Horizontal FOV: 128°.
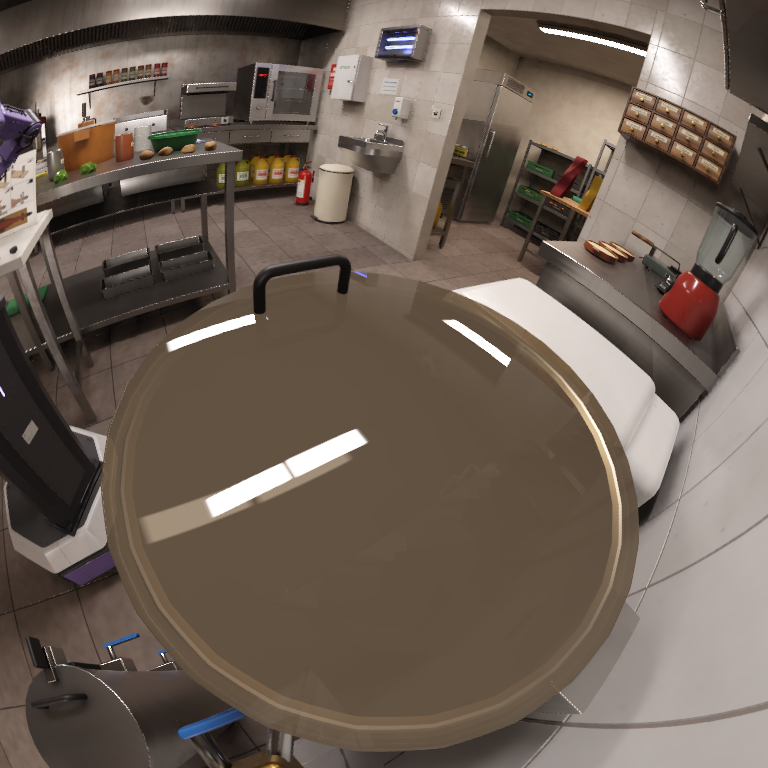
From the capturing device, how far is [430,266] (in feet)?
8.683

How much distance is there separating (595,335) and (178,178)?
73.81 inches

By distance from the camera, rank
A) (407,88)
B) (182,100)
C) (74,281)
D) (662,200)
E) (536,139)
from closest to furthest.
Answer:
1. (662,200)
2. (74,281)
3. (407,88)
4. (182,100)
5. (536,139)

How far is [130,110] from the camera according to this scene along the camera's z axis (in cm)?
203.5

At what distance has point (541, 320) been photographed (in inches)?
25.45

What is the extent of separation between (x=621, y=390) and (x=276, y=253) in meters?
2.402

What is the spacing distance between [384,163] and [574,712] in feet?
9.488

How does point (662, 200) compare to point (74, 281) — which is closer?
point (662, 200)

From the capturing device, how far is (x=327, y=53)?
2.380 meters

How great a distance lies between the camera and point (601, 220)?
55.32 inches

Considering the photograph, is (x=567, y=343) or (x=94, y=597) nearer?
(x=567, y=343)

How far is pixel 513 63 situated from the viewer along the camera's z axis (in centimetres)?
314.7

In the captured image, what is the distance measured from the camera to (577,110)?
2970mm

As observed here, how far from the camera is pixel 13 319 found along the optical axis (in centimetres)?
110.6

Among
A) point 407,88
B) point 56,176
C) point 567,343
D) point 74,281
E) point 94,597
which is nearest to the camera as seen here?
point 567,343

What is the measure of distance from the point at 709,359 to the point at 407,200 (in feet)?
7.851

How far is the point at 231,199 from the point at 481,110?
3.289m

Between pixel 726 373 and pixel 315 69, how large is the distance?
403.4 centimetres

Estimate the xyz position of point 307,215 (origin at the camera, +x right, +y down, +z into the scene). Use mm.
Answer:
(-756, -1665, 3054)

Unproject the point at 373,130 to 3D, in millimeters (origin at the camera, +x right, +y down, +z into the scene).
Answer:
(-91, -2195, 2407)

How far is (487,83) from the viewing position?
2673 millimetres

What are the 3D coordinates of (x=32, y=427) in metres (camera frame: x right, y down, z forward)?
(-0.771, 0.095, 0.463)

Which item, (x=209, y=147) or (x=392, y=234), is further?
(x=392, y=234)
